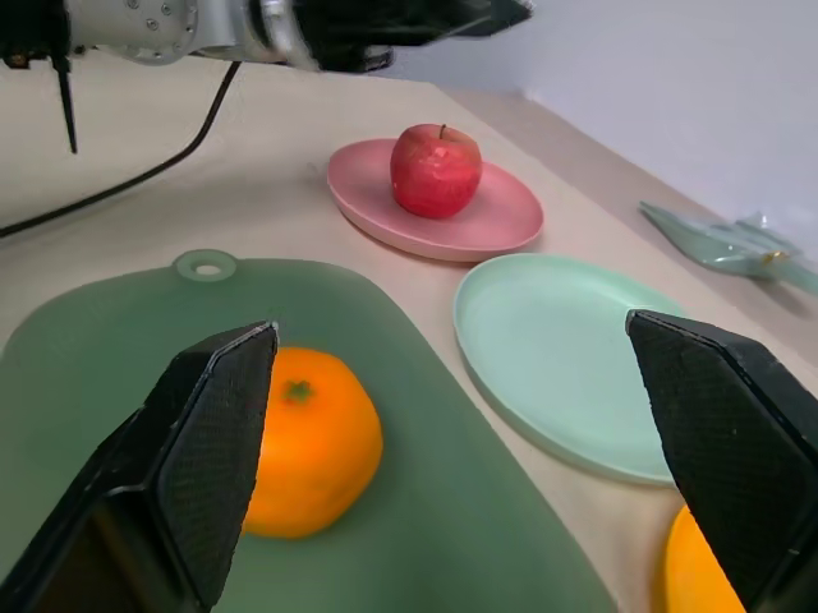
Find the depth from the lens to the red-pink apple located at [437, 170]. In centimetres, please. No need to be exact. 40 centimetres from the camera.
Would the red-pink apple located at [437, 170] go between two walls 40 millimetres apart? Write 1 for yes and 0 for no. 0
